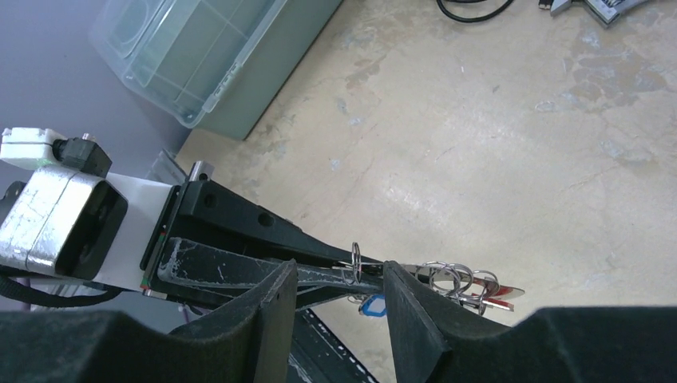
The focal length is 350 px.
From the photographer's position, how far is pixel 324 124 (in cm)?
53.6

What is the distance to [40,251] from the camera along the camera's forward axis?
13.3 centimetres

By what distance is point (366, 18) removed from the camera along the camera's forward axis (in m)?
0.546

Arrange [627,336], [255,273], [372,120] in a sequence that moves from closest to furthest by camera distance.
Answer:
[627,336], [255,273], [372,120]

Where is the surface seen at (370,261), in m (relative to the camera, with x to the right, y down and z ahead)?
(0.015, 0.039, 0.208)

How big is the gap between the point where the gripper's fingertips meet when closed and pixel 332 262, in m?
0.058

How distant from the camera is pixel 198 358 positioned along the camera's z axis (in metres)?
0.048

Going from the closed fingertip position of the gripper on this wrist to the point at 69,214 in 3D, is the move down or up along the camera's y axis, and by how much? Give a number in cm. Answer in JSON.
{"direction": "up", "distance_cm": 1.9}

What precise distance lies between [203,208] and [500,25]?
1.433 ft

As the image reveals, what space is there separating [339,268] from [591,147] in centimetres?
31.9

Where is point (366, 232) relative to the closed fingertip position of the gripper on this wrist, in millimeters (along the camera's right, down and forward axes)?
(30, 22, 312)

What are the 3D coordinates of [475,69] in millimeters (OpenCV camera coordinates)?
(167, -163, 441)

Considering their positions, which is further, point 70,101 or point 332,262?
point 70,101

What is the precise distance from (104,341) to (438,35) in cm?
52.6

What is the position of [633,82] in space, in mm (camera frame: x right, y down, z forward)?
(300, -118, 356)

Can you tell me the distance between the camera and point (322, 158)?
0.523m

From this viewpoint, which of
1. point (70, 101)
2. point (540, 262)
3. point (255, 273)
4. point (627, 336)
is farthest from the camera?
point (70, 101)

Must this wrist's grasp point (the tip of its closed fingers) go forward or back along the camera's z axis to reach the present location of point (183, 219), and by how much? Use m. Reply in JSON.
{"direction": "forward", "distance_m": 0.035}

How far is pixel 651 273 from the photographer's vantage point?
31.5cm

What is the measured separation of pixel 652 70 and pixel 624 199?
5.49 inches

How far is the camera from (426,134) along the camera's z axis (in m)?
0.452

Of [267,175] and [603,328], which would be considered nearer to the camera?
[603,328]

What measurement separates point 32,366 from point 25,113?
695 mm

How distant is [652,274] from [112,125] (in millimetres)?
793

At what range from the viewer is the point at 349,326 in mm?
440

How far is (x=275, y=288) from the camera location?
0.103 m

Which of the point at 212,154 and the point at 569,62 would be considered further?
the point at 212,154
